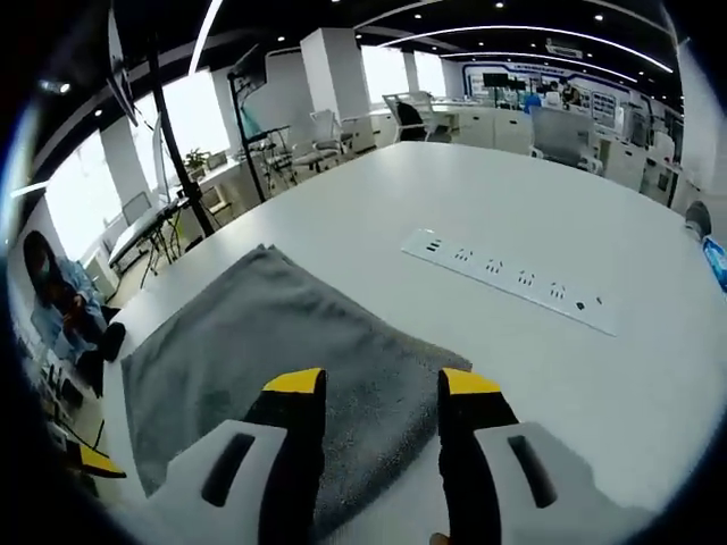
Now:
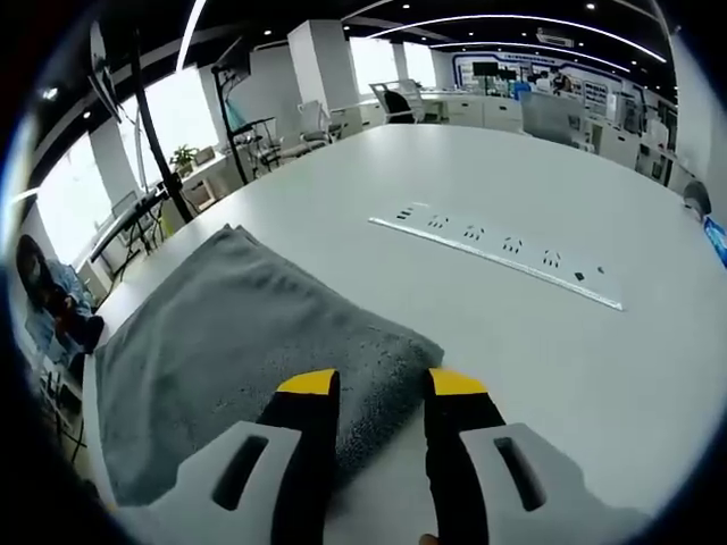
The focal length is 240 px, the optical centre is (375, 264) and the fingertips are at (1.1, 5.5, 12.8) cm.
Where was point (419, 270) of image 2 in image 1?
[447, 300]
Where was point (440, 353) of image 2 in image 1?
[468, 366]
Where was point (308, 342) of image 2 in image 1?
[359, 362]
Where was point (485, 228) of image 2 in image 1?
[503, 262]
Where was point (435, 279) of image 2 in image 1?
[460, 309]
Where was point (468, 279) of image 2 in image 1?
[487, 309]
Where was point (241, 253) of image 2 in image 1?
[280, 275]
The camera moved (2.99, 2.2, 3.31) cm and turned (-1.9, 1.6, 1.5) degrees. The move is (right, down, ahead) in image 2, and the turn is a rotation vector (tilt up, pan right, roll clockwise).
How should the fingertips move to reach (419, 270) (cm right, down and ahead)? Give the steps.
Match in image 1: (447, 300)
Lens distortion: too large to triangulate
Depth: about 20.4 cm
Right of the camera = (x - centre x) * depth / focal length = (419 - 375) * 20.4 / 240 = 3.7 cm
Down from the camera = (y - centre y) * depth / focal length = (270 - 264) * 20.4 / 240 = 0.5 cm
From the fingertips = (right, down, depth) - fingertips = (3.7, 0.5, 20.4) - (1.1, 5.5, 12.8) = (2.6, -5.0, 7.6) cm
Would closing now pinch that exact spot? no
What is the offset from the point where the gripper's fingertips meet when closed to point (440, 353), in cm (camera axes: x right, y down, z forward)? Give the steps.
Match in image 1: (468, 366)
Lens distortion: too large to triangulate
Depth: about 13.4 cm
Right of the camera: about 3.9 cm
Down from the camera: about 5.4 cm
From the fingertips = (right, down, depth) - fingertips = (3.9, 5.4, 13.4) - (1.1, 5.5, 12.8) = (2.8, -0.1, 0.6) cm
Would closing now pinch that exact spot? maybe
